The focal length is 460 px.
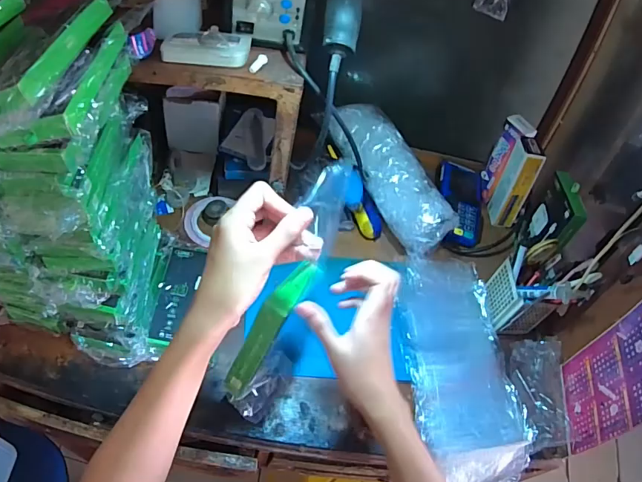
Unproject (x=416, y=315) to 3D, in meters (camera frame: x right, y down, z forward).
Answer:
(0.145, 0.110, 0.667)

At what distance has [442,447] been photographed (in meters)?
0.552

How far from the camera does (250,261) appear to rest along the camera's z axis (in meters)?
0.339

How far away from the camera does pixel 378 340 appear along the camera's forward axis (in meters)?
0.387

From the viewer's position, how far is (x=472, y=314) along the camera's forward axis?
694 millimetres

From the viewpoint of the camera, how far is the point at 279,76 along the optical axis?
0.472 metres

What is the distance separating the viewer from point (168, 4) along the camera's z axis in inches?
17.95

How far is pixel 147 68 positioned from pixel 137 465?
0.400m

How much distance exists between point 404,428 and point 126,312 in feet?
1.189

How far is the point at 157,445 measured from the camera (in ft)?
1.005

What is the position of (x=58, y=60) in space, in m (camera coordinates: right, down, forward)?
(-0.221, -0.158, 0.324)

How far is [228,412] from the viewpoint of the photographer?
0.540 meters

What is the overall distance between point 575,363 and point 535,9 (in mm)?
587

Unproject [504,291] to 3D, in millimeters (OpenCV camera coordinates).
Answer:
(277, 75, 642)

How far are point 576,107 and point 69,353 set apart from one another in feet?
2.968

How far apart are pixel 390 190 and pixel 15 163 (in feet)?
1.678

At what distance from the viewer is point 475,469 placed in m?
0.548

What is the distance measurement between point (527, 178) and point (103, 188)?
25.84 inches
